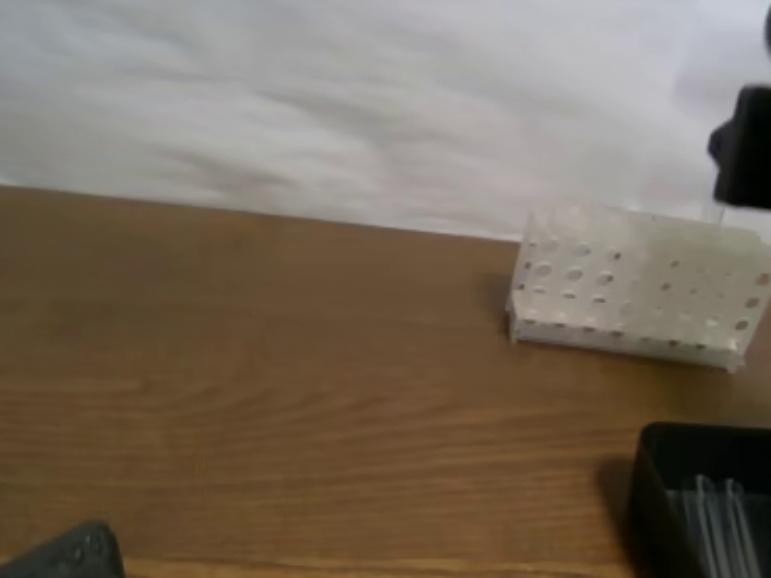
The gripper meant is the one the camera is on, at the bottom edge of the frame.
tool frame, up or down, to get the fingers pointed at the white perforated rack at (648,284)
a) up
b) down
b) down
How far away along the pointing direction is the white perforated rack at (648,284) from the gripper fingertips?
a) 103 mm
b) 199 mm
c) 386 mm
c) 386 mm
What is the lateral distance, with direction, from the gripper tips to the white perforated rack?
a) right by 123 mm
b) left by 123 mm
a) right by 123 mm
